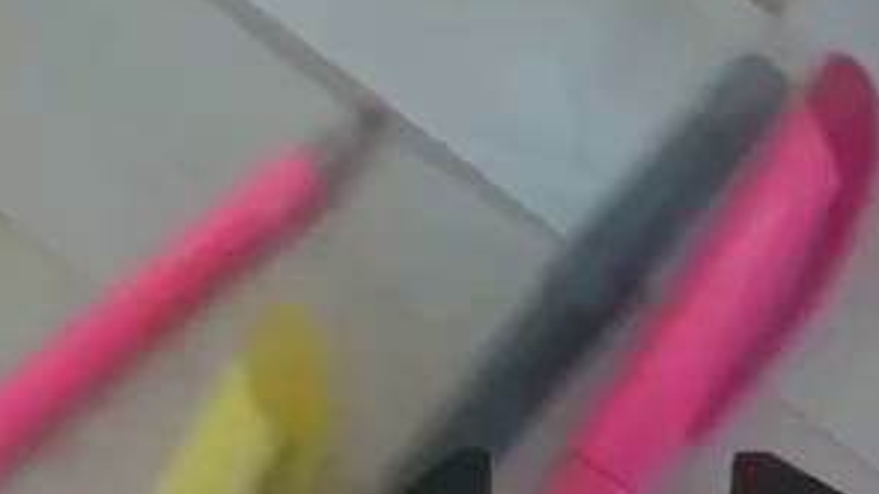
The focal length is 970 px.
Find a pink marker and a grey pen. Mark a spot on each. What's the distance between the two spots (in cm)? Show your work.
Pink marker: pixel (713, 331), depth ≈ 12.5 cm
Grey pen: pixel (594, 272), depth ≈ 13.1 cm
Difference across the image ≈ 1.7 cm
Depth difference = 13.1 − 12.5 = 0.6 cm
Total distance = √(difference across the image² + depth difference²) = √(1.7² + 0.6²) = 1.8 cm
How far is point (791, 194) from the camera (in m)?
0.127
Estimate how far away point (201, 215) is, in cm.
13.1
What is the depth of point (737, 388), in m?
0.130
